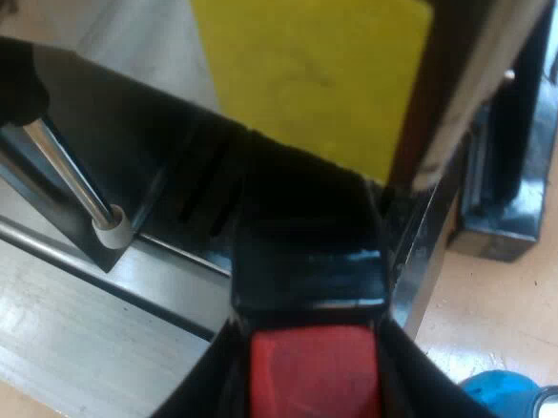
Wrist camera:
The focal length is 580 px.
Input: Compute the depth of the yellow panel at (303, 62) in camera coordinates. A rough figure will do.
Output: 62 millimeters
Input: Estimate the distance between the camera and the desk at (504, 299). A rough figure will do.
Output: 299 millimeters
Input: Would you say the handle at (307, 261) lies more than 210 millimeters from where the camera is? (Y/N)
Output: N
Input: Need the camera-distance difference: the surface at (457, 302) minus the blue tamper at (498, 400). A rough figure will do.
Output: 43 millimeters
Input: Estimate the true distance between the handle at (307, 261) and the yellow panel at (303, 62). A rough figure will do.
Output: 38 millimeters
